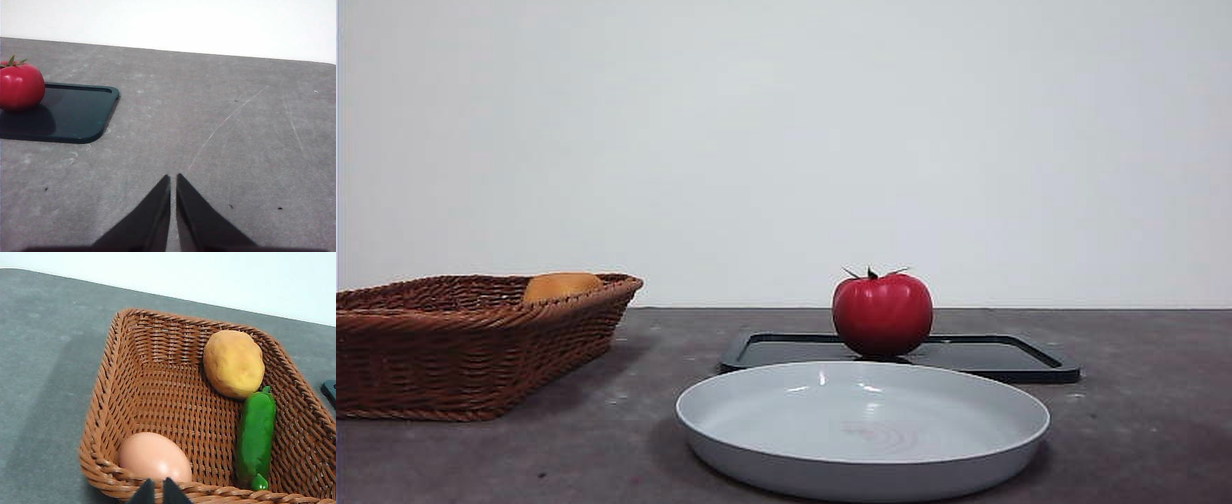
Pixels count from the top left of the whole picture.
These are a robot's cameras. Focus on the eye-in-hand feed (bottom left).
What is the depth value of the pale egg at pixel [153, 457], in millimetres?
roughly 238 millimetres
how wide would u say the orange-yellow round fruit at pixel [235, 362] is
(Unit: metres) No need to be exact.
roughly 0.07 metres
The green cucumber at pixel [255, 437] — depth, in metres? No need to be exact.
roughly 0.30 metres
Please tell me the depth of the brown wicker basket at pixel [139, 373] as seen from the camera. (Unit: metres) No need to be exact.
roughly 0.40 metres
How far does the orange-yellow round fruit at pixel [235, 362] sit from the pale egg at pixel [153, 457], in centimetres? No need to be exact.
roughly 17 centimetres
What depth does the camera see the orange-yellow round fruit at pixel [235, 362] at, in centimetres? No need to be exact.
roughly 37 centimetres
